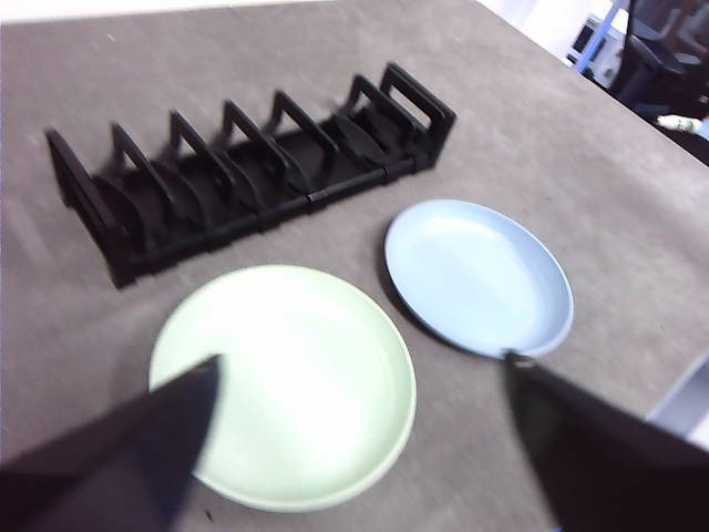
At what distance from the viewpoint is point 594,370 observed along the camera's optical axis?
495 millimetres

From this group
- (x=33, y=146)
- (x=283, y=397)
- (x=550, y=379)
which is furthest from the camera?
(x=33, y=146)

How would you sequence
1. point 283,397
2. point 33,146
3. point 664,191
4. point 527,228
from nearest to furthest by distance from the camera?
1. point 283,397
2. point 33,146
3. point 527,228
4. point 664,191

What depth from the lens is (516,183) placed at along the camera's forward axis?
66.9 cm

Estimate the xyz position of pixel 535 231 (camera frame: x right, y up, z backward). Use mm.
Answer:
(211, 44, -615)

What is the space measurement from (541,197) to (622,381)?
0.264m

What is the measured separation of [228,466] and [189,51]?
1.796 ft

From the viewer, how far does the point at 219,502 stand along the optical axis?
0.340 metres

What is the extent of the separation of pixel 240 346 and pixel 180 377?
1.008ft

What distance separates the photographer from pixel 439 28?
0.921 m

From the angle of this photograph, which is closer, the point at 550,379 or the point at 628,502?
the point at 628,502

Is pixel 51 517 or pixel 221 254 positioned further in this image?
pixel 221 254

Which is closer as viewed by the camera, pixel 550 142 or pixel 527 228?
pixel 527 228

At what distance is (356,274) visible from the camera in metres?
0.499

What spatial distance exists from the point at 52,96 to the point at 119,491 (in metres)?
0.592

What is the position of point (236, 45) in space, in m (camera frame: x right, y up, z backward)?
(-0.177, 0.309, -0.707)

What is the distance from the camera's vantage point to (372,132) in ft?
2.075

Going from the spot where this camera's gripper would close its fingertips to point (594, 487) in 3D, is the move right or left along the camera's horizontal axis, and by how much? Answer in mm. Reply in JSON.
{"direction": "right", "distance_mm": 42}

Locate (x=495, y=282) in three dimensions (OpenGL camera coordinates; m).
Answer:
(0.143, -0.016, -0.540)

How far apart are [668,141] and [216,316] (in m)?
0.824

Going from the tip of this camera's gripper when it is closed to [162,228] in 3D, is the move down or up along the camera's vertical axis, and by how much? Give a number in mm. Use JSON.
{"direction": "up", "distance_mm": 59}

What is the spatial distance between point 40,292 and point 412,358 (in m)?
0.311

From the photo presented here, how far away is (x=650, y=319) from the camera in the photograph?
0.563 m

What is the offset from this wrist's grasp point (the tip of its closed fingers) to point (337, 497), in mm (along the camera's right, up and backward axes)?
(-17, -127, -205)

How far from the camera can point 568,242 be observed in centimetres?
61.8

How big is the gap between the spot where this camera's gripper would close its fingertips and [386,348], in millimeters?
300

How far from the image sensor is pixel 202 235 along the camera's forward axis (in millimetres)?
453
